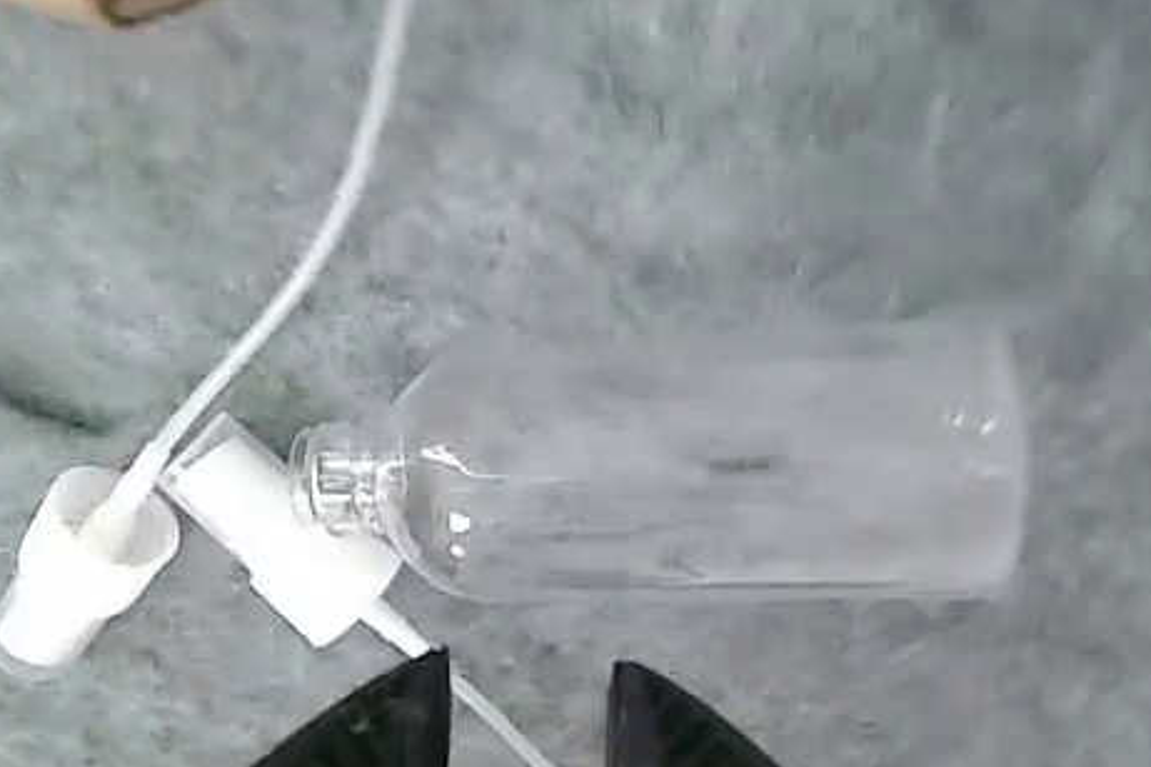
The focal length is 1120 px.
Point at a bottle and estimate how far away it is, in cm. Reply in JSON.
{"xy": [812, 463], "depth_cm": 20.1}
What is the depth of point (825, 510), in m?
0.205
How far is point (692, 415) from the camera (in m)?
0.198
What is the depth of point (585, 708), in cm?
22.6
